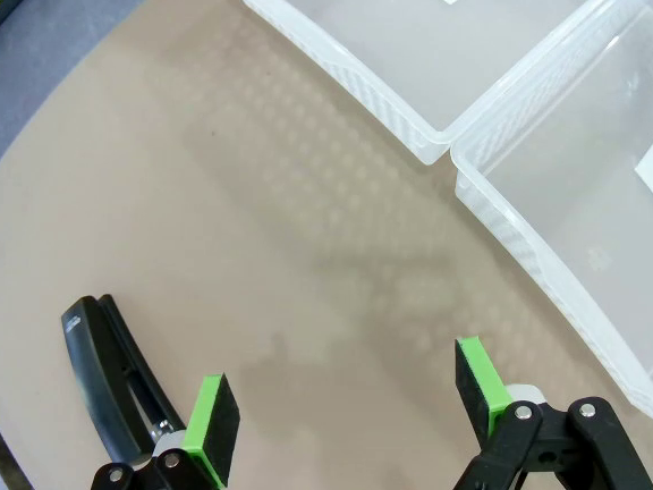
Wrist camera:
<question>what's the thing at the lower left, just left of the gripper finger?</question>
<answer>It's a black stapler.</answer>
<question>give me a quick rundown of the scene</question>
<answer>A tan tabletop with a curved edge fills most of the view, with two clear plastic bins at the upper right. A black stapler sits at the lower left, next to one of the two green and black gripper fingers. The middle of the table is empty apart from some shadows.</answer>
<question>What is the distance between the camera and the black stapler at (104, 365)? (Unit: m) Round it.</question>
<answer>About 0.22 m.</answer>
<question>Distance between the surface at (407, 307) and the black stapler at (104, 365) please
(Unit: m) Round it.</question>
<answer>About 0.19 m.</answer>
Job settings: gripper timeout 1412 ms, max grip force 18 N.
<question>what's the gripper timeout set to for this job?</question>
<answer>The gripper timeout is 1412 ms.</answer>
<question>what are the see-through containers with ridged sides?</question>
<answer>clear plastic bins</answer>
